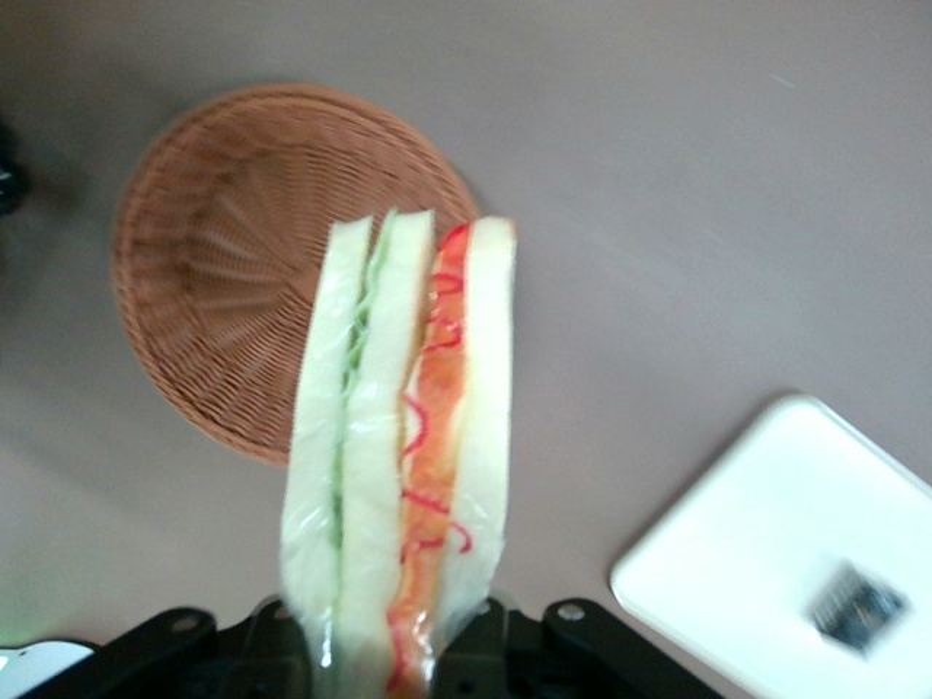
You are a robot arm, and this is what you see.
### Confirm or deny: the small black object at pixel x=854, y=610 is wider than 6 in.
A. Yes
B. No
B

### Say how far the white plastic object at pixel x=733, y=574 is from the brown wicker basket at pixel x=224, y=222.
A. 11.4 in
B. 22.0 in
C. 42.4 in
B

